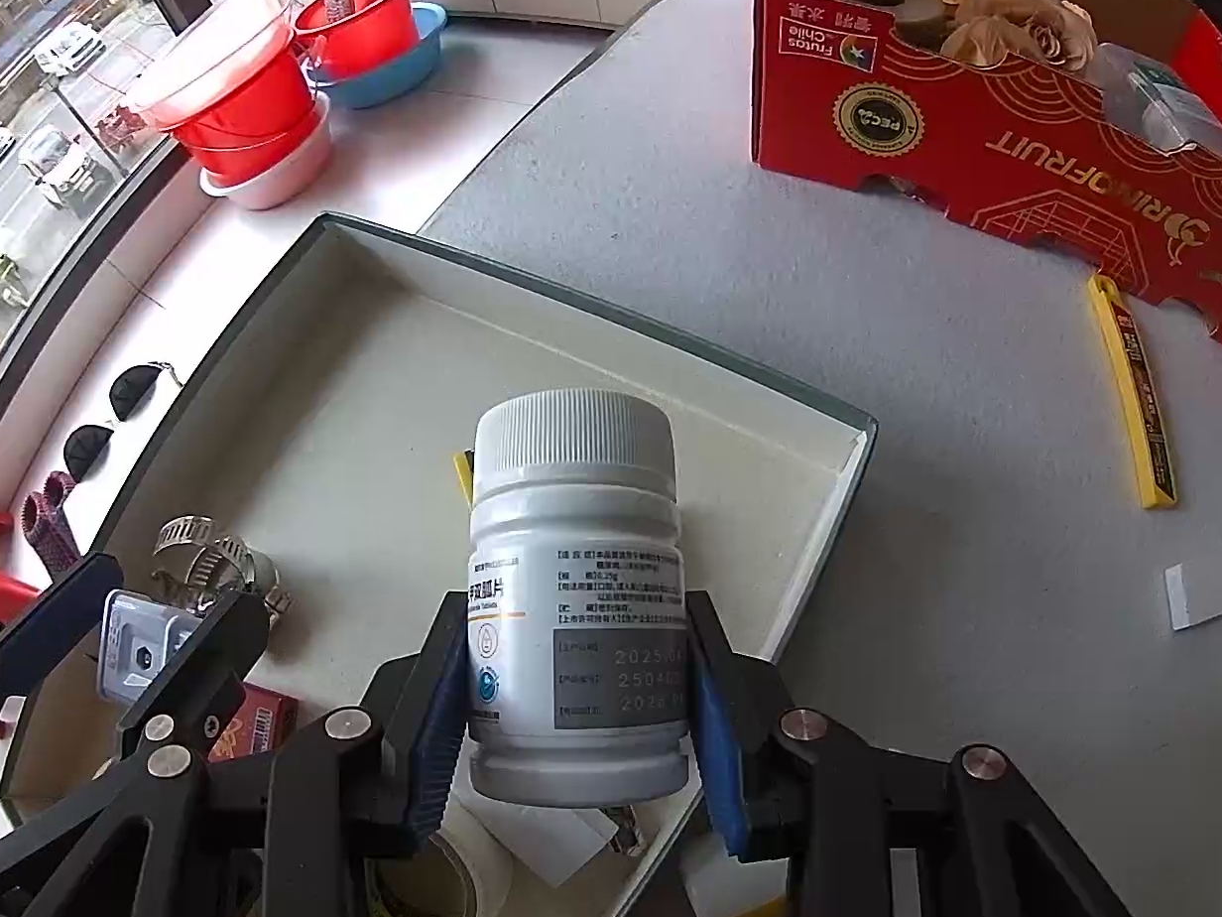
Question: Is the tape roll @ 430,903 at a larger or smaller distance from the camera than the white jar? Say farther or closer.
Answer: Farther.

Question: is the white jar left or right of the red fruit box @ 1015,151 in this picture?
Answer: Left.

Question: With fingers that open to 7.2 centimetres, is the white jar narrow enough for the gripper to close around it?
Answer: Yes.

